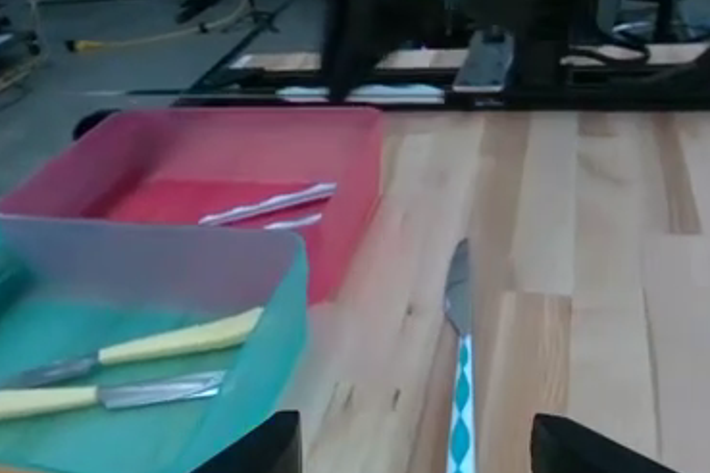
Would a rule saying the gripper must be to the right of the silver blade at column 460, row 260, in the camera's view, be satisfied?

no

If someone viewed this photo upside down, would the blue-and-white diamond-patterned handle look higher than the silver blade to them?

yes

